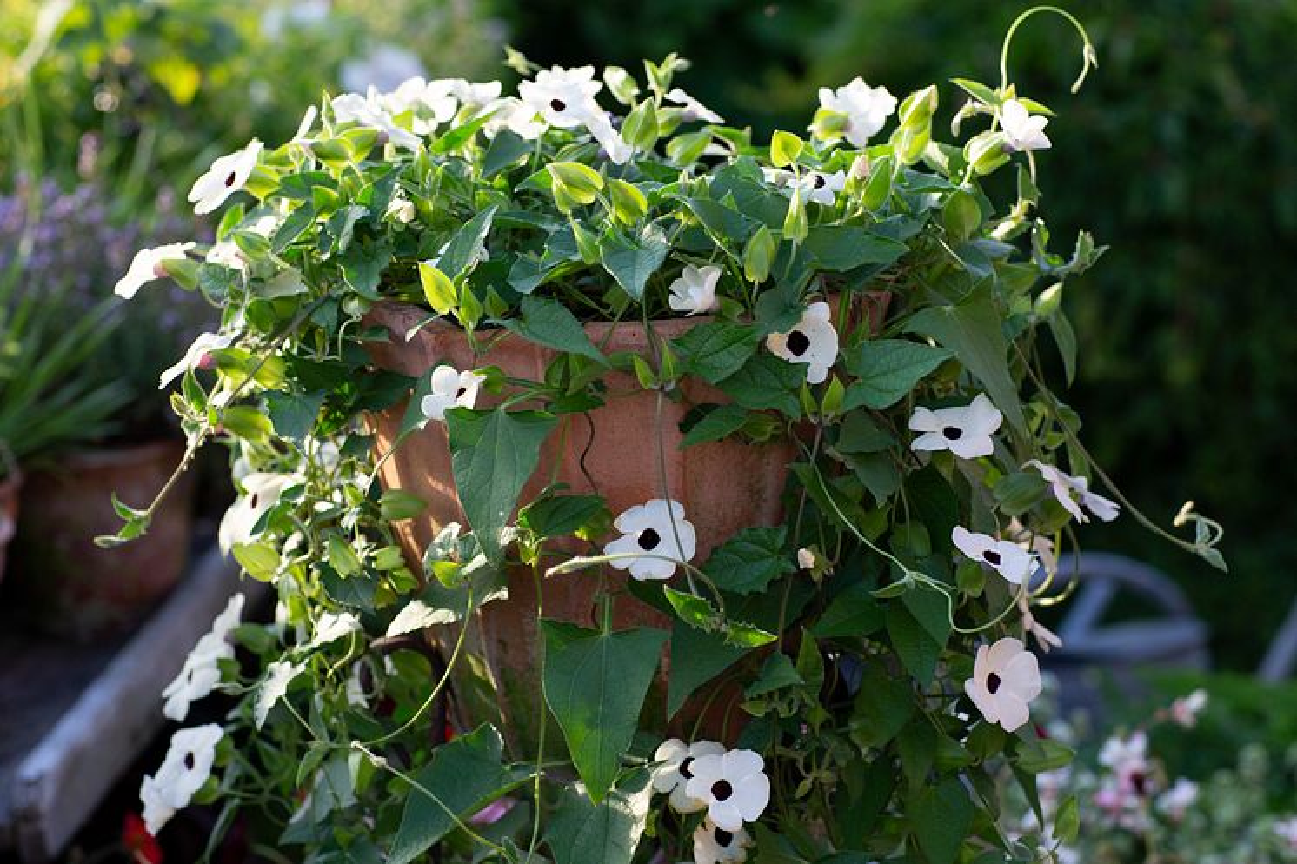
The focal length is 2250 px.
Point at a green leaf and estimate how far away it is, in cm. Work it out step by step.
Pixel: (598, 694)
Endpoints: (595, 802), (600, 633)
Span in the image = sqrt((600 - 595)^2 + (802 - 633)^2) = 169 px
True span: about 7.4 cm
Depth = focal length * true span / span in the image = 2250 * 7.4 / 169 = 98.5 cm
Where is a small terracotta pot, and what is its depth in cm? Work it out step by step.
Pixel: (585, 468)
Endpoints: (383, 485), (786, 468)
Span in the image = sqrt((786 - 383)^2 + (485 - 468)^2) = 403 px
True span: about 19.1 cm
Depth = focal length * true span / span in the image = 2250 * 19.1 / 403 = 106.6 cm
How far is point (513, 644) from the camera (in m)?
1.090
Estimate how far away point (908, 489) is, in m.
1.062
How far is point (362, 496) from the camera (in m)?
1.085
